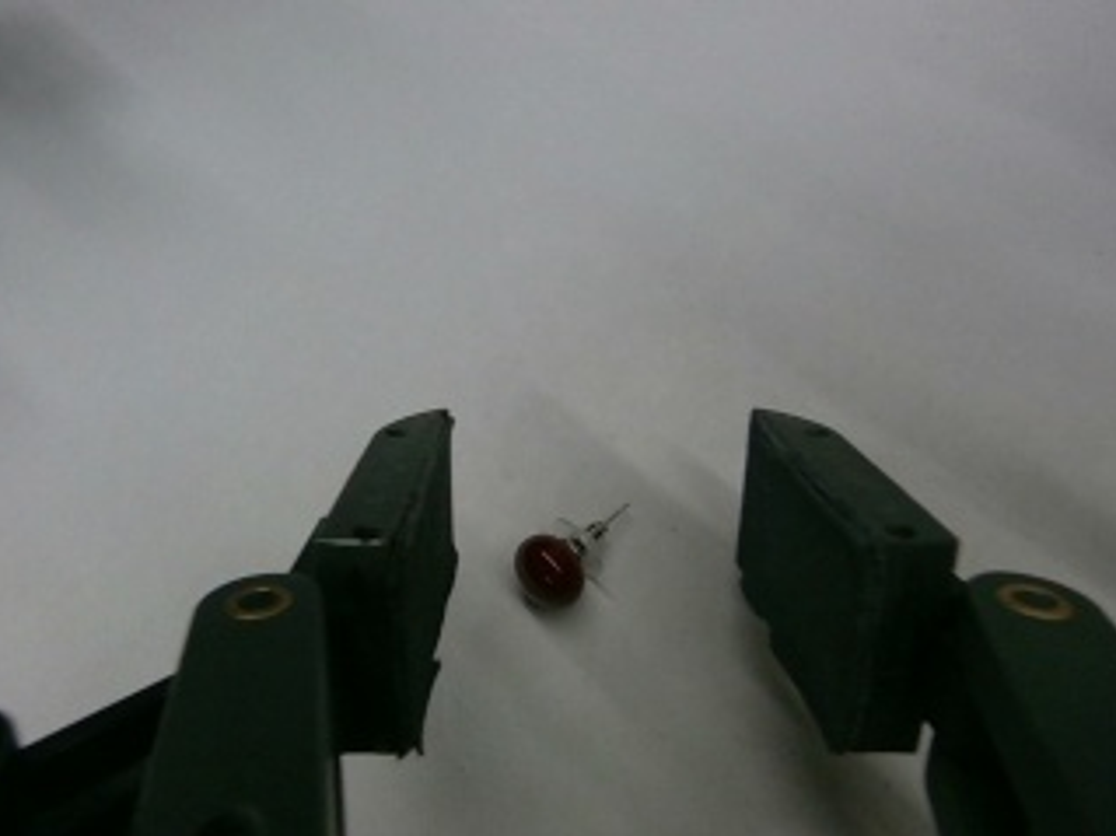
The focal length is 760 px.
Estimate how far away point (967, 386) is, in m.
0.122
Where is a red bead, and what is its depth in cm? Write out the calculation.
Location: (547, 561)
Opposite edges: (549, 536), (549, 606)
Span in the image = 606 - 536 = 70 px
Real span ~ 1.0 cm
Distance from the camera = focal length * real span / span in the image = 760 * 1.0 / 70 = 10.9 cm
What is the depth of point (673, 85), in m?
0.166
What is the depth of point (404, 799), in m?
0.105
